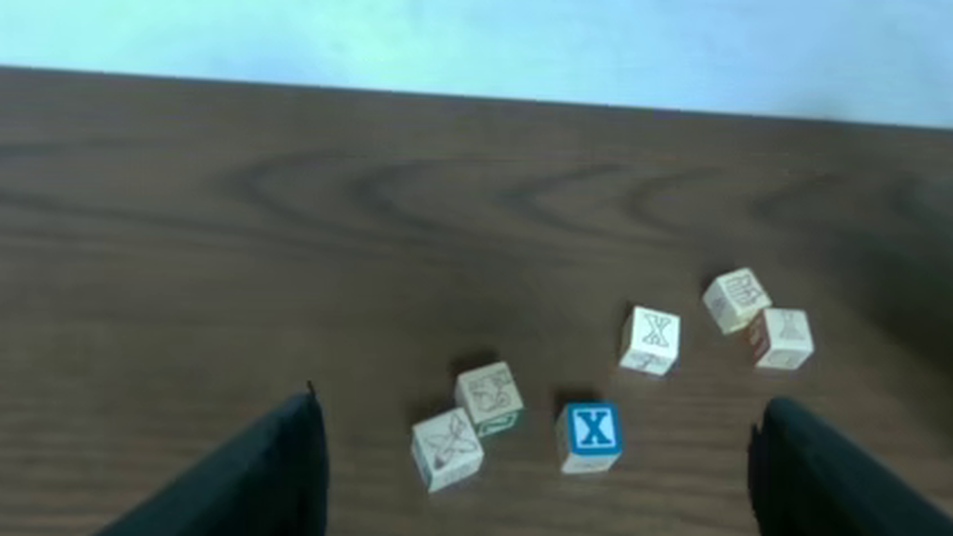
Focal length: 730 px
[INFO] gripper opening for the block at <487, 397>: 3.1 cm
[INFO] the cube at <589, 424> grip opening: 3.5 cm
